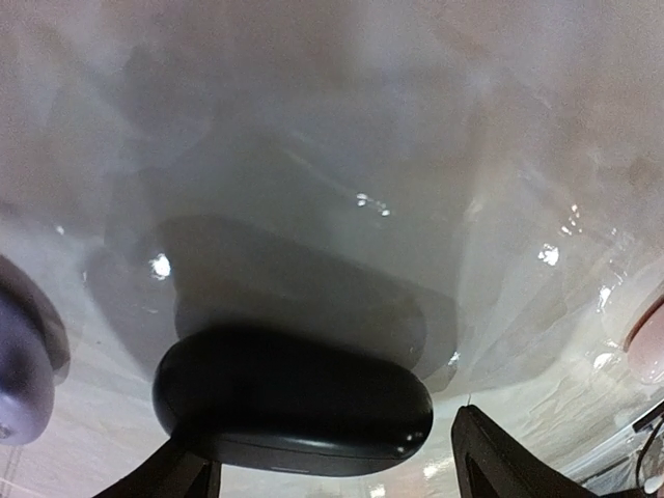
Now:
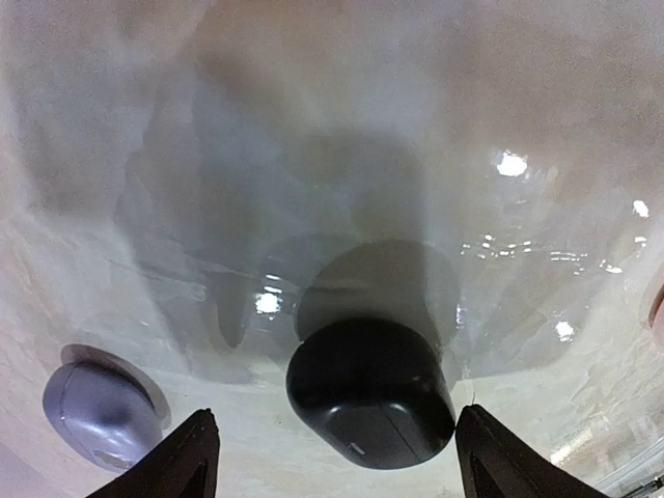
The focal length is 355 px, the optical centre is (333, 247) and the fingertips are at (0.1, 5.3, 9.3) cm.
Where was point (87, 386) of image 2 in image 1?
out of view
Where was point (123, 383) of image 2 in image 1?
[21, 312]
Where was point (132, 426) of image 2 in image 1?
[24, 381]
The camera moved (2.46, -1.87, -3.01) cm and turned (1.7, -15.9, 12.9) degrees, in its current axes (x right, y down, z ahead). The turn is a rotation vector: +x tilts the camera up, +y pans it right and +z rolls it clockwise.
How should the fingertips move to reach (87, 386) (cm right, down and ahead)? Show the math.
In image 1: out of view, so can't triangulate
Depth ~ 9.3 cm
Right of the camera ~ -8.3 cm
Down from the camera ~ 4.7 cm
Offset = (right, down, depth) - fingertips = (-8.3, 4.7, 9.3) - (0.1, 5.3, 9.3) = (-8.4, -0.6, 0.0) cm
Between the fingers? no
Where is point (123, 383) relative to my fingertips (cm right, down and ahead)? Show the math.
In image 1: (21, 312)
Lens distortion: too large to triangulate
Depth ~ 10.4 cm
Right of the camera ~ -7.4 cm
Down from the camera ~ 4.8 cm
Offset = (right, down, depth) - fingertips = (-7.4, 4.8, 10.4) - (0.1, 5.3, 9.3) = (-7.5, -0.5, 1.1) cm
Between the fingers? no
